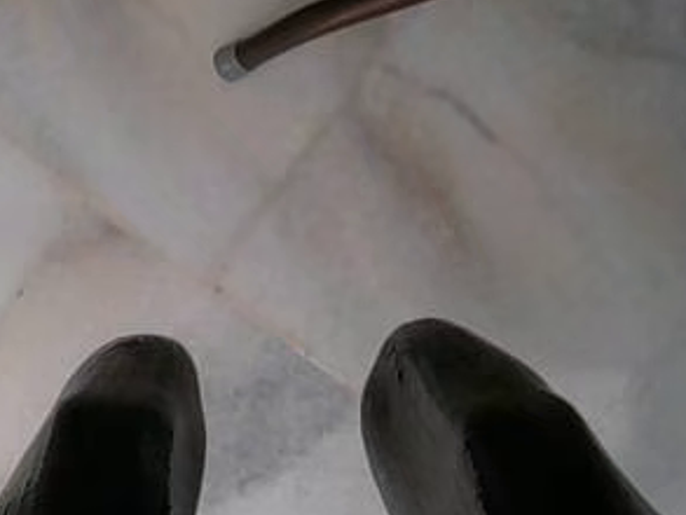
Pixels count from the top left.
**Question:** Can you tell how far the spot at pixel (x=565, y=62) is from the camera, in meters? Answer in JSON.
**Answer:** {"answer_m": 0.671}

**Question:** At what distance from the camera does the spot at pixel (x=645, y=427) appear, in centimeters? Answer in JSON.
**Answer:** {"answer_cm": 64.4}

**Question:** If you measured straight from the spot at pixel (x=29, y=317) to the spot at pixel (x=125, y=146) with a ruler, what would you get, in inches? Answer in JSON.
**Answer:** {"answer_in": 5.7}

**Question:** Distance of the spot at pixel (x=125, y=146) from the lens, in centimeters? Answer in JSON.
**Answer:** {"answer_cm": 68.6}

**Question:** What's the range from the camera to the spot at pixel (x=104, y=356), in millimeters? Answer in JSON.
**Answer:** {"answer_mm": 91}

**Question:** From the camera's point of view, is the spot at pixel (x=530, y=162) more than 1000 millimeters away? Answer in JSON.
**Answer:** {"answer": false}

